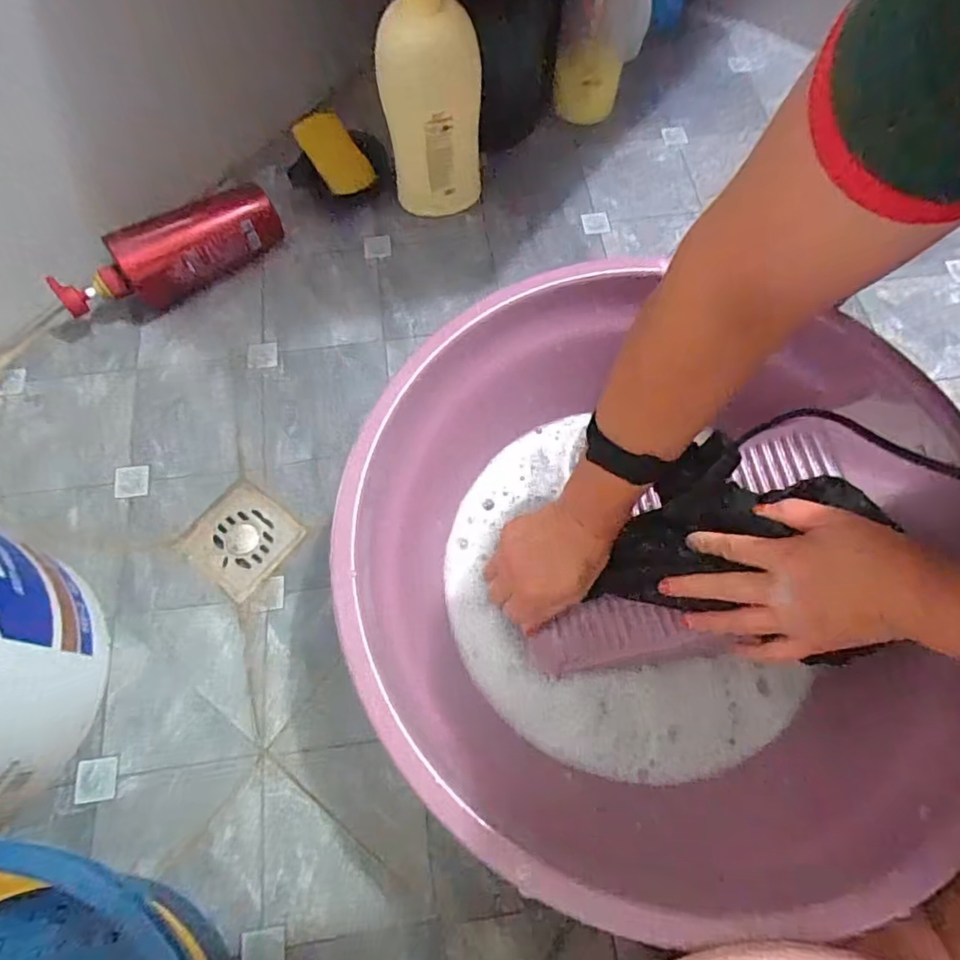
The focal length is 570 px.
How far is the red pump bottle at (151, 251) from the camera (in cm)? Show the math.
Edge pixels: (58, 299), (279, 217)
Real size ≈ 27.8 cm
Apparent size = √((279 - 58)² + (299 - 217)²) = 236 px
Distance from the camera = focal length · real size / apparent size = 570 · 27.8 / 236 = 67.1 cm
